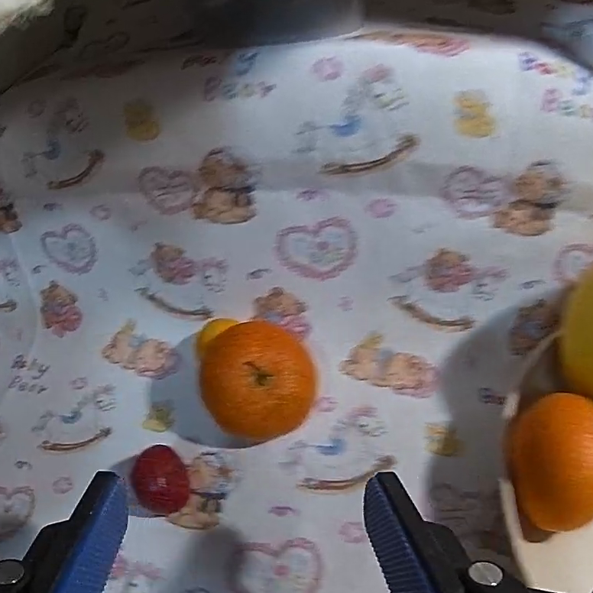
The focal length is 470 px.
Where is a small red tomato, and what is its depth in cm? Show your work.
Location: (159, 475)
Edges: (145, 449), (176, 511)
Size in the image = sqrt((176 - 145)^2 + (511 - 449)^2) = 69 px
Actual size: about 2.7 cm
Distance from the camera = focal length * actual size / size in the image = 470 * 2.7 / 69 = 18.4 cm
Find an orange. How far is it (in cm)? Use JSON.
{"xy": [566, 455], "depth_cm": 12.6}
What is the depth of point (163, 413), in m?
0.225
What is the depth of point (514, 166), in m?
0.153
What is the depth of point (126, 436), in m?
0.218
